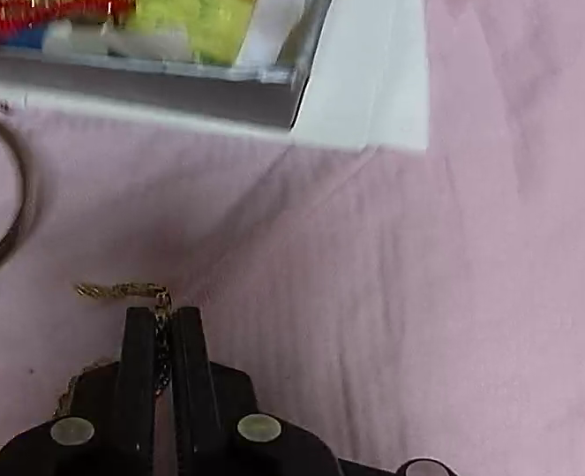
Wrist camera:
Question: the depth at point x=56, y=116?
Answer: Roughly 15.9 cm.

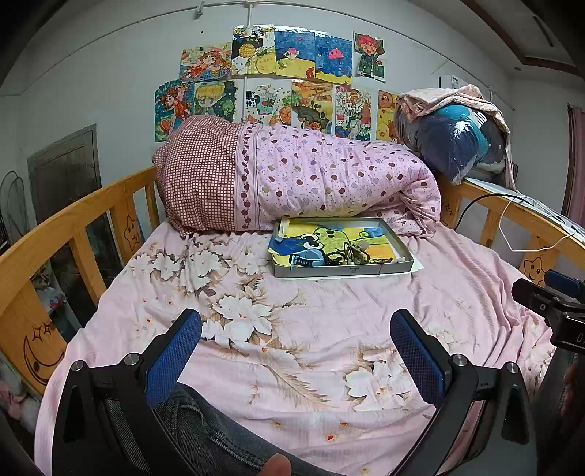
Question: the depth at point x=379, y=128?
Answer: Roughly 128.0 cm.

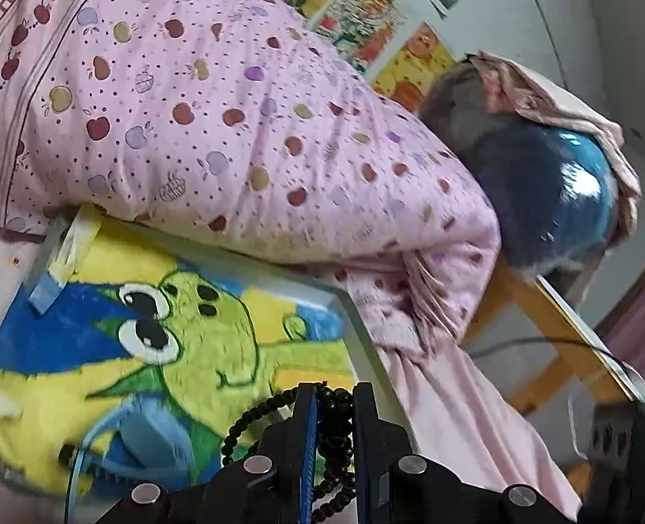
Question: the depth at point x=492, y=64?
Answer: Roughly 61.1 cm.

